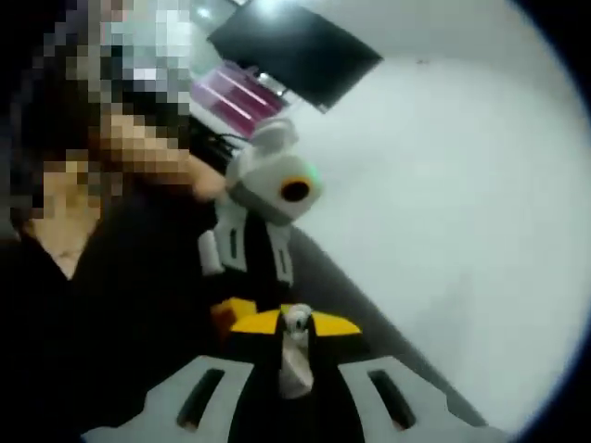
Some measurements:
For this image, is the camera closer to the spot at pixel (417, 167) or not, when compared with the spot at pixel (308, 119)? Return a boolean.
true
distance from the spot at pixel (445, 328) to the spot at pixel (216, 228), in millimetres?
657
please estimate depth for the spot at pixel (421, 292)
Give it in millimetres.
502
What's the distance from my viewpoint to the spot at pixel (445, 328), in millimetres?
395
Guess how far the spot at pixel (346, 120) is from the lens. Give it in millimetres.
1084
